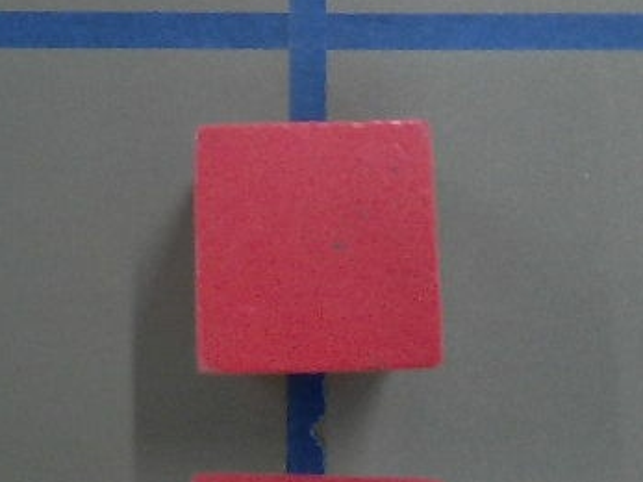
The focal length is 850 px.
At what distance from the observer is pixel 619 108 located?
0.23 meters

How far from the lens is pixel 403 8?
22.8cm

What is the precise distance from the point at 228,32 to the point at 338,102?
3.5 cm

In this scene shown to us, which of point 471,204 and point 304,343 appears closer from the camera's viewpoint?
point 304,343

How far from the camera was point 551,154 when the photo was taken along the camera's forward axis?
231 mm

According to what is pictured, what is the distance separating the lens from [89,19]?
22.2 cm

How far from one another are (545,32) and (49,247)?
14.4 centimetres

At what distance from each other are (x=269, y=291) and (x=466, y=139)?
82 mm

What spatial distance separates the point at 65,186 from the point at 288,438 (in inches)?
3.44

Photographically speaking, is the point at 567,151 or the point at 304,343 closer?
the point at 304,343

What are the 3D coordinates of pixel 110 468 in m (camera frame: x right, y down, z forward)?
(-0.054, 0.058, 0.221)

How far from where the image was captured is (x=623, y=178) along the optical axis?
23.2 cm

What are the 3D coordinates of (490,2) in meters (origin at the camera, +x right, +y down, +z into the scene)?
(0.045, -0.064, 0.230)

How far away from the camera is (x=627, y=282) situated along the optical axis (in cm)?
23.1

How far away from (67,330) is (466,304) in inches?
4.09

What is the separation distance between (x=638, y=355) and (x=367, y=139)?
0.337 feet

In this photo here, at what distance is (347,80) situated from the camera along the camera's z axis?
0.23 m

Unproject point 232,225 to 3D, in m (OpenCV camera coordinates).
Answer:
(-0.018, -0.003, 0.175)

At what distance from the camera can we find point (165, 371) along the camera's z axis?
22.2 centimetres

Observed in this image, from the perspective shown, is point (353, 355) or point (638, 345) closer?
point (353, 355)

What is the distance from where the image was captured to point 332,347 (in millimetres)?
176
